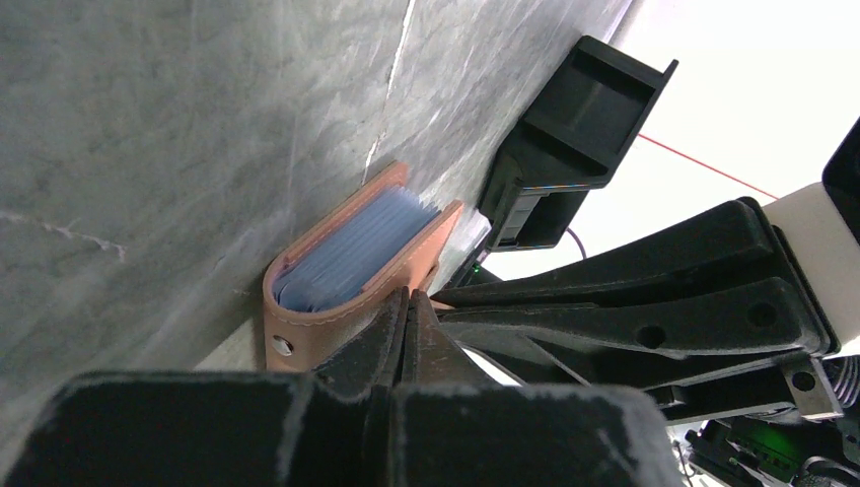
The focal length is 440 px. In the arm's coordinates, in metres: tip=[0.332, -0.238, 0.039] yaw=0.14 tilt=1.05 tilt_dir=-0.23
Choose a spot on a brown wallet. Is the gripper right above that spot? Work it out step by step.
Brown wallet: pixel (305, 335)
Where the gripper would land: (340, 253)
Gap right in the image ~ -0.030 m
Gap up in the image ~ 0.032 m (as if seen from straight overhead; perspective puts the point's pixel below the landing spot)
Image right, in the arm's axes = (cos(yaw), sin(yaw)) = (cos(0.14), sin(0.14)) = (0.990, 0.140)
Image up, in the arm's axes = (-sin(yaw), cos(yaw)) = (-0.140, 0.990)
Move = gap right * image right + gap up * image up = -0.030 * (0.990, 0.140) + 0.032 * (-0.140, 0.990) = (-0.034, 0.027) m
Target = tip + move = (0.332, -0.238) + (-0.034, 0.027) = (0.298, -0.211) m
Distance to move = sqrt((-0.034)**2 + 0.027**2) = 0.043 m
Lined up (within 0.02 m)? 0.043 >= 0.02, so no
